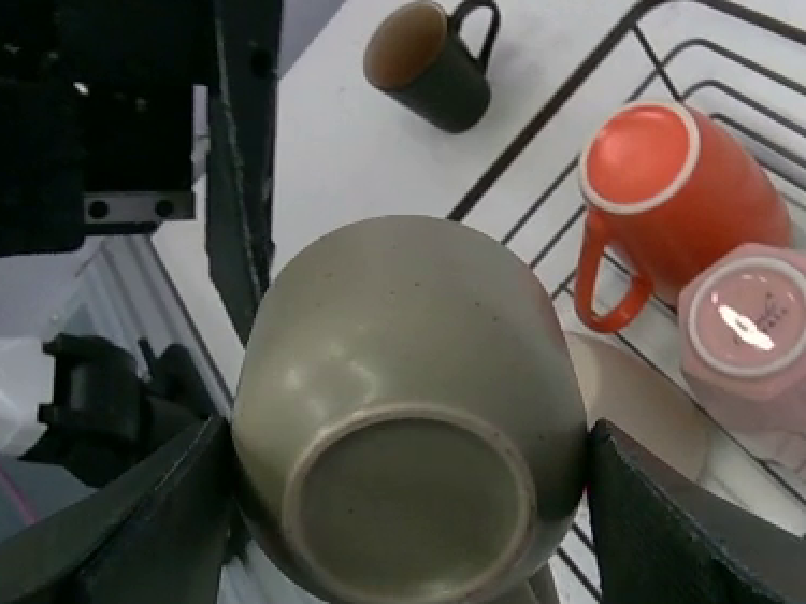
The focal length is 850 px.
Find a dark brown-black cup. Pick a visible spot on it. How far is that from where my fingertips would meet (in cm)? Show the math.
Where the fingertips would meet: at (406, 407), depth ≈ 14.9 cm
Dark brown-black cup: at (420, 61), depth ≈ 58.5 cm
Forward = object depth - fingertip depth = 58.5 - 14.9 = 43.6 cm
Right of the fingertips ≈ 0.5 cm
Down from the fingertips ≈ -18.7 cm
Distance = √(forward² + right² + down²) = √(43.6² + 0.5² + (-18.7)²) = 47.4 cm
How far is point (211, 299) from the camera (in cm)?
72.8
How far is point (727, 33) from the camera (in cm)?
52.2
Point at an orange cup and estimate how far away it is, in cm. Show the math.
Pixel: (671, 185)
Edge pixels: (583, 240), (749, 154)
Size in the image = √((749 - 583)² + (240 - 154)²) = 187 px
Actual size ≈ 8.4 cm
Depth = focal length × actual size / size in the image = 850 × 8.4 / 187 = 38.2 cm
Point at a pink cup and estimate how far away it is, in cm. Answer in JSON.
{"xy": [796, 362], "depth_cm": 29.8}
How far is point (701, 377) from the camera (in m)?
0.32
